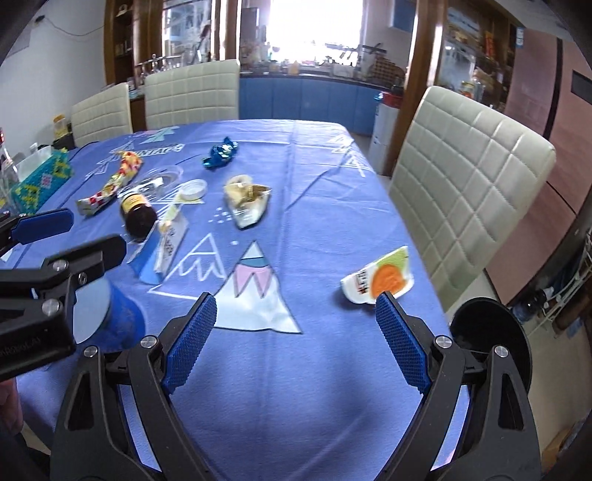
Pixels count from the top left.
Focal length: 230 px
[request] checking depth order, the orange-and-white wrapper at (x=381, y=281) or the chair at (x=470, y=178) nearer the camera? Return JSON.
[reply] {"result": "orange-and-white wrapper"}
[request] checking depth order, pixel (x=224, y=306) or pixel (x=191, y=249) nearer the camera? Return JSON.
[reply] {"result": "pixel (x=224, y=306)"}
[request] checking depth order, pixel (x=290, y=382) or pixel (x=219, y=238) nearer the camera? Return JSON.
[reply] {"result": "pixel (x=290, y=382)"}
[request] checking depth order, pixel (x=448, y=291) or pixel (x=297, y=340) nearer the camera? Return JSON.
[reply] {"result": "pixel (x=297, y=340)"}
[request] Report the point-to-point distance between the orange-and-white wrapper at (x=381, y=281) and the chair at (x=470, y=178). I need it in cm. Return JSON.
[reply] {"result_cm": 31.9}
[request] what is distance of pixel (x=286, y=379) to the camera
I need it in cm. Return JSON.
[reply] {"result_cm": 14.3}
